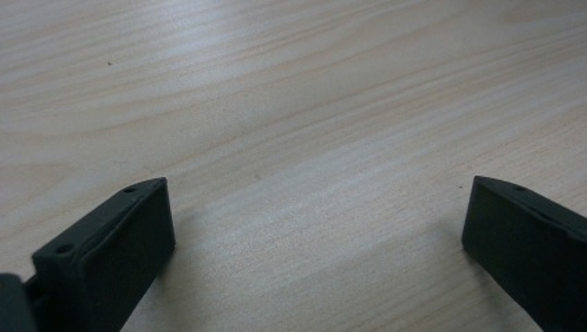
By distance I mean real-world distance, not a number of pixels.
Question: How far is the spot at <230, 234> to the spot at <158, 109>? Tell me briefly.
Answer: Roughly 0.08 m.

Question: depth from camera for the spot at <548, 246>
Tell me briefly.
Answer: Somewhere near 0.07 m.

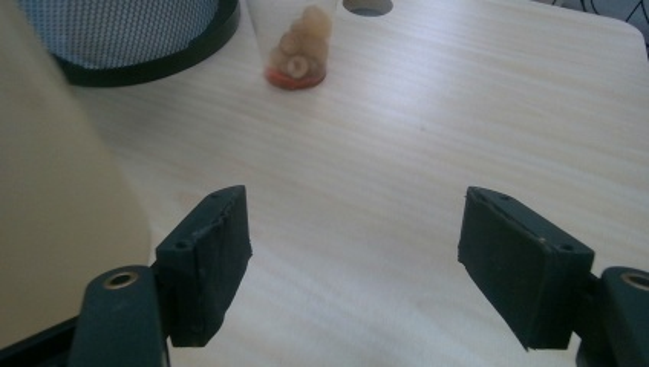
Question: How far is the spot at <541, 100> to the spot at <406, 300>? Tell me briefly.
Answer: Roughly 0.20 m.

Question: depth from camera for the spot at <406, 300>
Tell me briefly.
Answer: Somewhere near 0.17 m.

